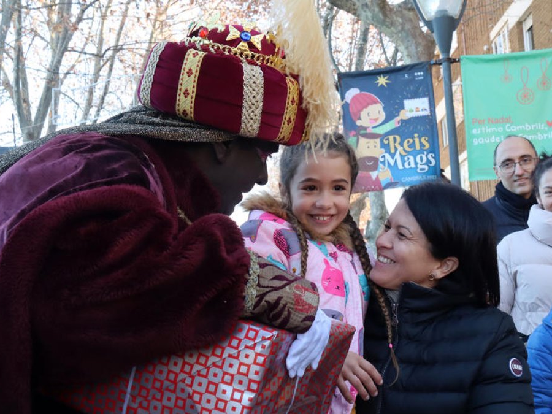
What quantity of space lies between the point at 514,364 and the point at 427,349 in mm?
290

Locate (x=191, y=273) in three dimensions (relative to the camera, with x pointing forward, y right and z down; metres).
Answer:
(1.44, -0.17, 0.13)

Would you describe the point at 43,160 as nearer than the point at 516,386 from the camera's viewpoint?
Yes

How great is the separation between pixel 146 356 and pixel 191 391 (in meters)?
0.12

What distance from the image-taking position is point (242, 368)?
1.47 meters

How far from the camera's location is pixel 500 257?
4496 millimetres

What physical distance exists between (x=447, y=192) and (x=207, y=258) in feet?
4.71

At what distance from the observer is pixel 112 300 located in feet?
4.56

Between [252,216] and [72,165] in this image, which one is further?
[252,216]

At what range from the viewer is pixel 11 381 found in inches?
56.0

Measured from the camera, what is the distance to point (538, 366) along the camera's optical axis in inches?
139

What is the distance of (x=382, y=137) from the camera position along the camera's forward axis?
7.65 meters

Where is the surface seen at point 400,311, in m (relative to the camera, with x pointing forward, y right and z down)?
(2.59, 0.46, 0.38)

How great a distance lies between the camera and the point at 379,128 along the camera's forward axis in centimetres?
765

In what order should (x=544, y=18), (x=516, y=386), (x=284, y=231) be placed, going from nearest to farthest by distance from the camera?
(x=516, y=386), (x=284, y=231), (x=544, y=18)

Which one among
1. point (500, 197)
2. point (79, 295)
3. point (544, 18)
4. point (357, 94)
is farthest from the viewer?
point (544, 18)

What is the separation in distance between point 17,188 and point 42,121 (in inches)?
532

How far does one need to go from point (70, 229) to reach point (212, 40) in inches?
31.2

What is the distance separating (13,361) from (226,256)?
0.47 m

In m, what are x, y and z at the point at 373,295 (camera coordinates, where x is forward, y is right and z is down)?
(2.70, 0.37, 0.34)

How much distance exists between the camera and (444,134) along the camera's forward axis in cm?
2721

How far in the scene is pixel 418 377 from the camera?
8.00 ft
